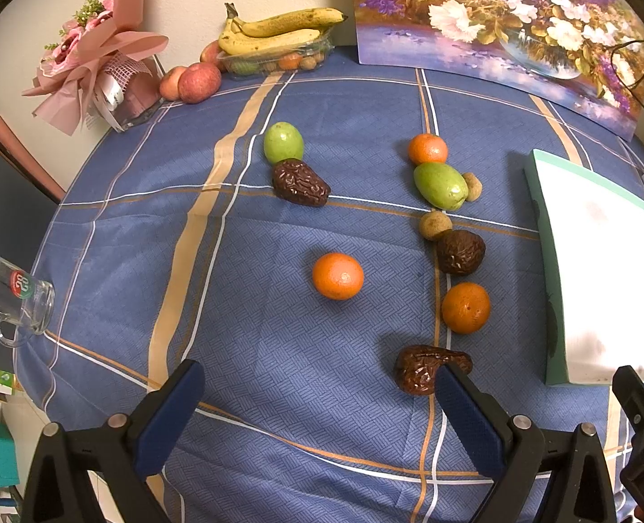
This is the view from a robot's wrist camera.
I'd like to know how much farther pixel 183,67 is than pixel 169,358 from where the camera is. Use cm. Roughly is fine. 16 centimetres
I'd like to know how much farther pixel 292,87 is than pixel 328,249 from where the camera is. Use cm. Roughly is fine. 12 centimetres
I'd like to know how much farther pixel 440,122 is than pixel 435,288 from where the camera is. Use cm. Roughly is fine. 8 centimetres
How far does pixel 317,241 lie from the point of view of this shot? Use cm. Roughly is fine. 23 centimetres
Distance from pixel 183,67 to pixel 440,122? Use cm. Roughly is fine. 43 centimetres
